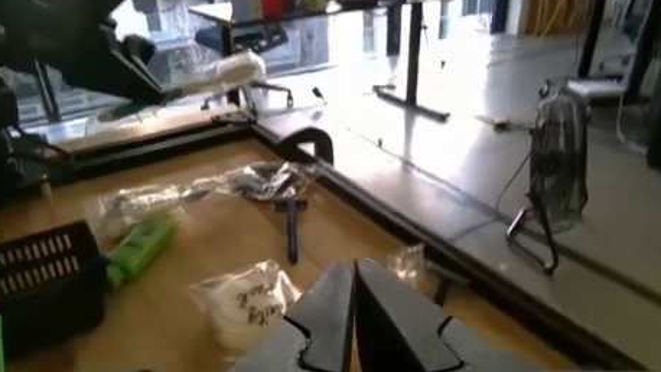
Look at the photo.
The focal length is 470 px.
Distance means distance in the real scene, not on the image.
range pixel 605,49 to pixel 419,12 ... 1.81m
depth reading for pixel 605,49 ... 3.85m
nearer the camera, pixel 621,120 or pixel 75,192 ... pixel 75,192
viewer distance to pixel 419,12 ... 3.11m
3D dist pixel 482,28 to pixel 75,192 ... 5.20m
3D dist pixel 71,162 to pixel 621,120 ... 3.31m
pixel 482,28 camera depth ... 5.10m
